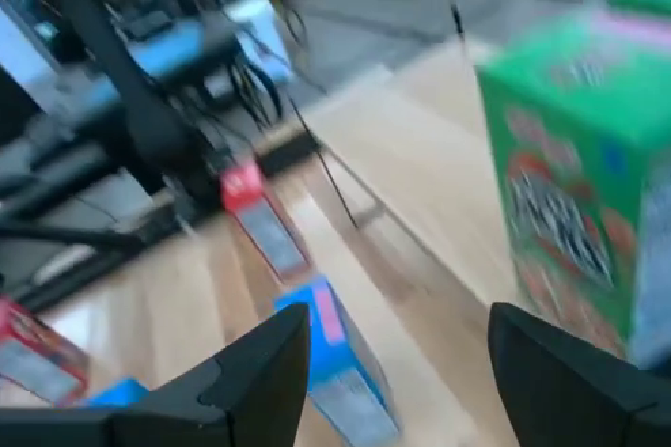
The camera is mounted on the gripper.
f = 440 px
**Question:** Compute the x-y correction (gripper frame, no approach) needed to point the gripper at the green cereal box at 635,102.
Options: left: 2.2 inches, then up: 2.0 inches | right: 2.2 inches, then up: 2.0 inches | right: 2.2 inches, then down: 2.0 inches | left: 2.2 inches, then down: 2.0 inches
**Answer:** right: 2.2 inches, then up: 2.0 inches

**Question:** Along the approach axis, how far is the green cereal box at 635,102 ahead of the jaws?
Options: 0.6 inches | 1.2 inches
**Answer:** 0.6 inches

